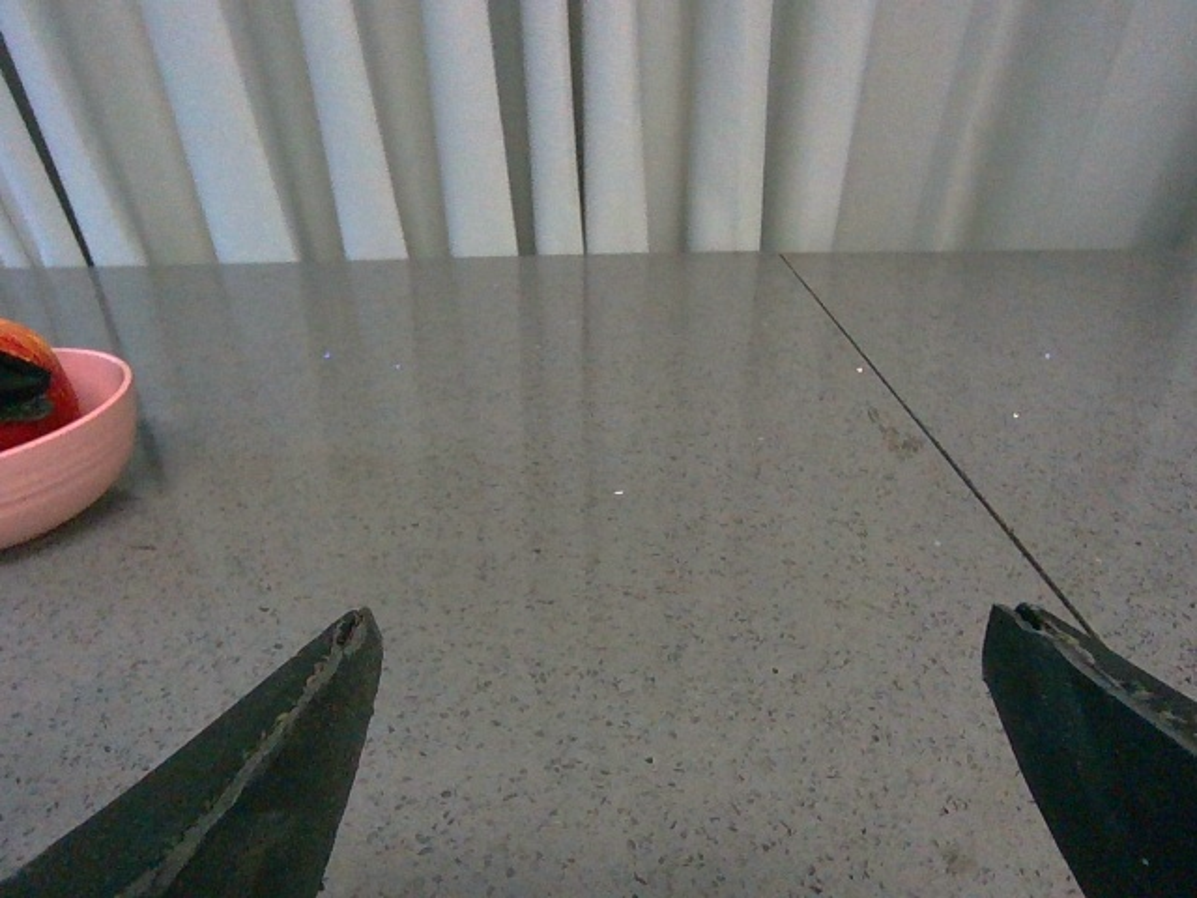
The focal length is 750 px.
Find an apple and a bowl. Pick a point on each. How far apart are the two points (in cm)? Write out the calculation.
Apple: at (40, 401), depth ≈ 32.6 cm
Bowl: at (51, 476), depth ≈ 30.0 cm
Difference in the image plane ≈ 4.1 cm
Depth difference = 32.6 - 30.0 = 2.6 cm
Total distance = sqrt(difference in the image plane^2 + depth difference^2) = sqrt(4.1^2 + 2.6^2) = 4.9 cm
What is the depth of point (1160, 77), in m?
0.653
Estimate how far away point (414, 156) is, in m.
0.699
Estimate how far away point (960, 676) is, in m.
0.252
